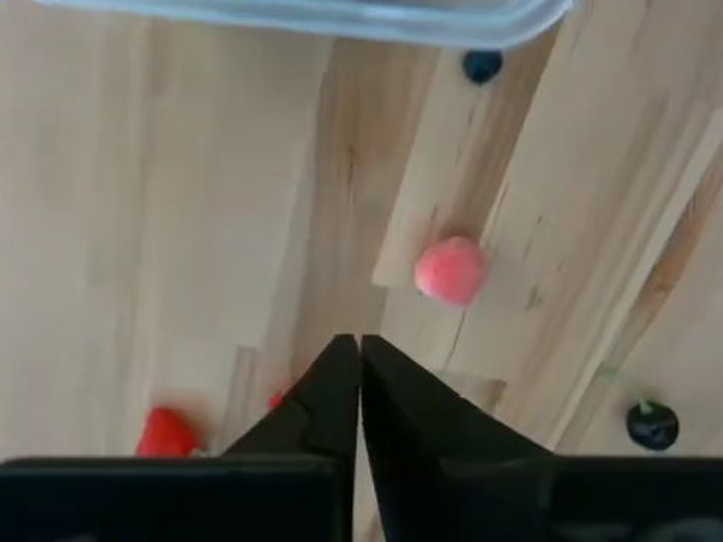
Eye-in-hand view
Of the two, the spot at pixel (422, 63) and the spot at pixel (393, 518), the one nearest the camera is the spot at pixel (393, 518).
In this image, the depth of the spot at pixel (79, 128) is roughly 7.7in.
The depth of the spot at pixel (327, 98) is 7.9in.
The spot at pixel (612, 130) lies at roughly 8.7in from the camera.
